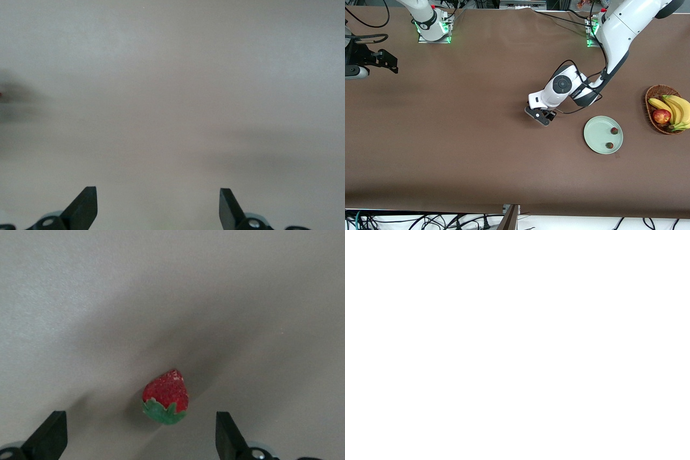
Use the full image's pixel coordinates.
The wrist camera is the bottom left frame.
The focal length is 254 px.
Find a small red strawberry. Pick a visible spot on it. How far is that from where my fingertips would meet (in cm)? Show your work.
Where the fingertips would meet: at (141, 416), depth ≈ 16.4 cm
Small red strawberry: at (165, 397), depth ≈ 16.5 cm
Ahead = object depth - fingertip depth = 16.5 - 16.4 = 0.1 cm
Right of the fingertips ≈ 1.6 cm
Down from the fingertips ≈ -1.3 cm
Total distance = √(ahead² + right² + down²) = √(0.1² + 1.6² + (-1.3)²) = 2.1 cm
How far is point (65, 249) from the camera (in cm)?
17.4
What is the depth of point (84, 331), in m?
0.177
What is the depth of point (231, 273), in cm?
19.3
